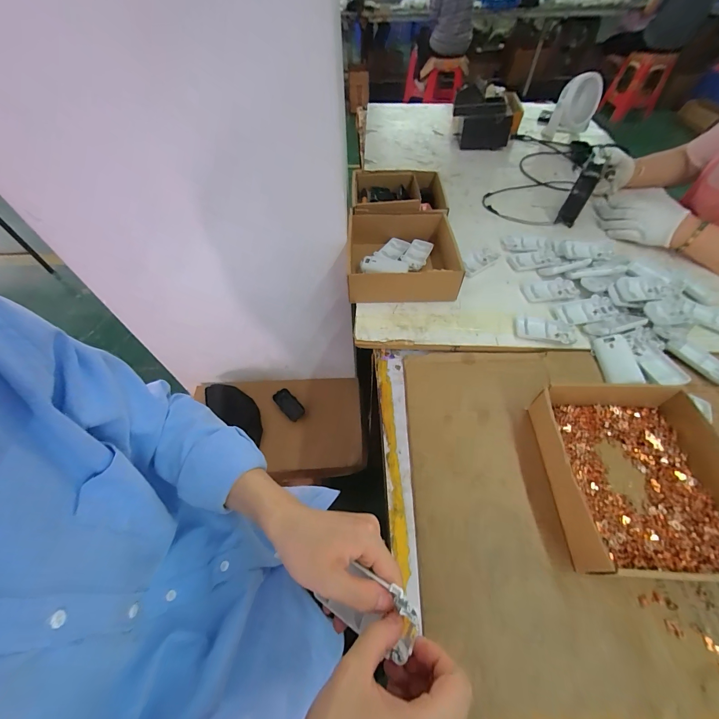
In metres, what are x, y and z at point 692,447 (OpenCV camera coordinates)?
(0.417, 0.110, 0.389)

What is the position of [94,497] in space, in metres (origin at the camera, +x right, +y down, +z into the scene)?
(-0.226, 0.118, 0.265)

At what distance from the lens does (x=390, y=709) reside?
0.190 meters

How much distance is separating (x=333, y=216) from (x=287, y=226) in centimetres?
9.5

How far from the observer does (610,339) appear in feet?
1.622

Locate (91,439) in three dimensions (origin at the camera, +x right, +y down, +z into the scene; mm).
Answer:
(-228, 68, 264)

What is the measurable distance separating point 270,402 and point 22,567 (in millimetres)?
701

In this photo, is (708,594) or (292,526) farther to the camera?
(708,594)

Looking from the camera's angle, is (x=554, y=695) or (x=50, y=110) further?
(x=50, y=110)

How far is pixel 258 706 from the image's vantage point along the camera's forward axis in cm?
34.2

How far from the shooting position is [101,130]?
0.468 meters

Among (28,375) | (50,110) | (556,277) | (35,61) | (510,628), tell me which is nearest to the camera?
(28,375)

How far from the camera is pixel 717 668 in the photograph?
0.298 m

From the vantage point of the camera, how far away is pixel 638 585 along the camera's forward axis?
334 millimetres

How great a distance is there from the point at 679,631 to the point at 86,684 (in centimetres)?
53.2

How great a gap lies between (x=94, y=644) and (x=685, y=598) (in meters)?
0.559

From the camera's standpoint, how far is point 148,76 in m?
0.404

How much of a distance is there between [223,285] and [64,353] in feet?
1.493

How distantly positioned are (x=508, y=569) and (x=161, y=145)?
0.757m

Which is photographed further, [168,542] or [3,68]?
[3,68]

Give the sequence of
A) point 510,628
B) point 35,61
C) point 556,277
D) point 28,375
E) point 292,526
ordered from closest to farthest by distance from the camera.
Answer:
point 28,375 < point 292,526 < point 510,628 < point 35,61 < point 556,277

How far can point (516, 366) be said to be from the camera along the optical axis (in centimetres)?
50.8

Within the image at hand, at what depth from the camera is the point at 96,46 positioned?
0.383 metres
